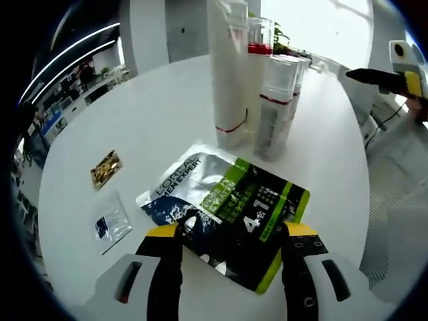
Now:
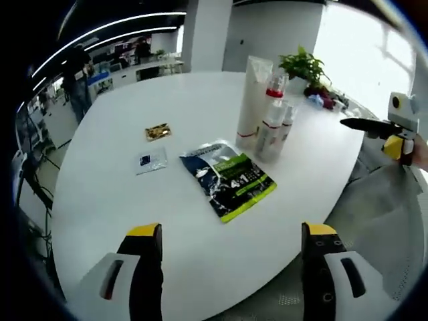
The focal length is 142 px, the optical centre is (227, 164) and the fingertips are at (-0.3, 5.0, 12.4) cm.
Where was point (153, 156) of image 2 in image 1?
[108, 216]
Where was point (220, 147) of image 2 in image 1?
[198, 161]
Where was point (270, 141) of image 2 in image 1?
[280, 127]
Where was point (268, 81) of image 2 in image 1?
[247, 31]
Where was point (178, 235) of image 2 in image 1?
out of view
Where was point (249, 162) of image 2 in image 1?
[254, 171]
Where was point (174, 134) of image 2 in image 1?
[126, 164]
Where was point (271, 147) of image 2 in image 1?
[280, 136]
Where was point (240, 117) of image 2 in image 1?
[216, 100]
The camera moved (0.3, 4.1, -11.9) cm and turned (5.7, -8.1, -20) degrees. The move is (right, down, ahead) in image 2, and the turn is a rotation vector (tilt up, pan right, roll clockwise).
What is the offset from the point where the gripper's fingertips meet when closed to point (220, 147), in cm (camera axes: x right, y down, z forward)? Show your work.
Same point in image 1: (198, 161)
Lens distortion: small
With the camera's turn undone = (198, 161) rotated by (-5.7, 8.1, 20) degrees = (218, 169)
Parallax in y = 169 - 147 = 22 px
Pixels from centre = 169 - 164 = 5 px
Depth = (focal length × move down - pixels from centre × move ahead) / parallax = (142 × 4.1 - 5 × (-11.9)) / 22 = (582.2 - (-59.5)) / 22 = 641.7 / 22 = 29.2 cm
Right of the camera = (x - centre x) × depth / focal length = (220 - 227) × 29.2 / 142 = -1.4 cm
Down from the camera = (y - centre y) × depth / focal length = (147 - 164) × 29.2 / 142 = -3.5 cm
From the fingertips = (right, down, depth) - fingertips = (-1.4, -3.5, 29.2) - (-0.3, 5.0, 12.4) = (-1.1, -8.5, 16.8) cm
If I closed now, would that point be between the fingertips? no
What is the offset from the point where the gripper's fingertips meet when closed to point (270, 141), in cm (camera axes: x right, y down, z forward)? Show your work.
Same point in image 1: (280, 127)
Lens distortion: small
With the camera's turn undone = (280, 127) rotated by (-5.7, 8.1, 20) degrees = (311, 164)
Parallax in x = 311 - 270 = 41 px
Pixels from centre = 311 - 227 = 84 px
Depth = (focal length × move right - pixels from centre × move ahead) / parallax = (142 × 0.3 - 84 × (-11.9)) / 41 = (42.6 - (-999.6)) / 41 = 1042.2 / 41 = 25.4 cm
Right of the camera ≈ 8.1 cm
Down from the camera ≈ -4.4 cm
From the fingertips = (right, down, depth) - fingertips = (8.1, -4.4, 25.4) - (-0.3, 5.0, 12.4) = (8.4, -9.4, 13.0) cm
If I closed now, would that point be between the fingertips? no
